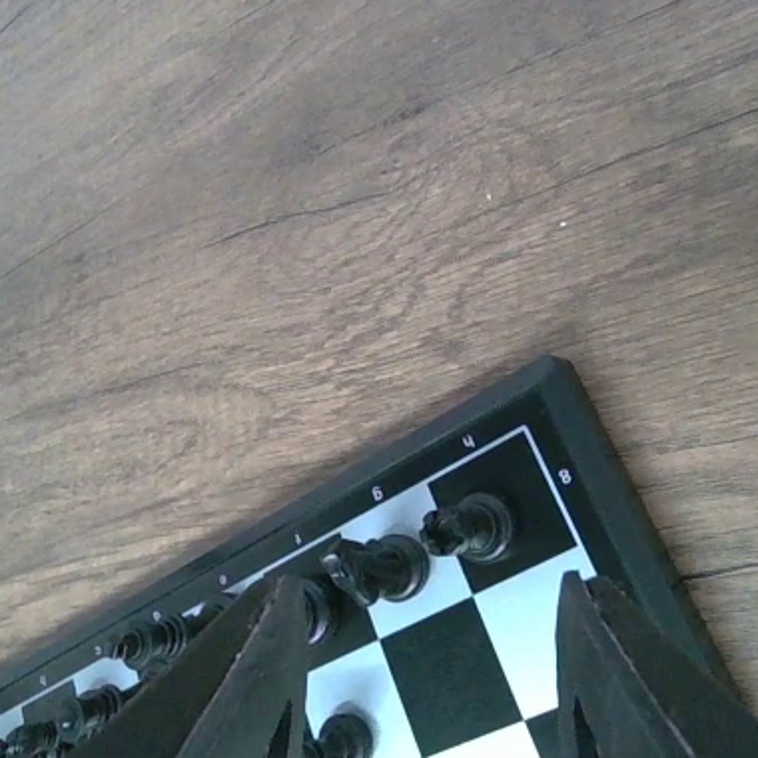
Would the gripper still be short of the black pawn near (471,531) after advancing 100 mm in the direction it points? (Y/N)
N
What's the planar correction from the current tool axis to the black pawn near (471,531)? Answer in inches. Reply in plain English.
The in-plane displacement from the gripper axis to the black pawn near (471,531) amounts to 0.4 in to the right and 1.8 in down.
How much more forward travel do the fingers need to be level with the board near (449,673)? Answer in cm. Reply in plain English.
Measured along the approach axis, the fingertips are short of the board near (449,673) by 7.4 cm.
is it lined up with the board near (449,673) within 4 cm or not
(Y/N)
N
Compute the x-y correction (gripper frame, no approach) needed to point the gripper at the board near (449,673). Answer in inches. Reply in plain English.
To center the board near (449,673) on the tool axis, the gripper moves 0.2 in to the right and 3.6 in down.
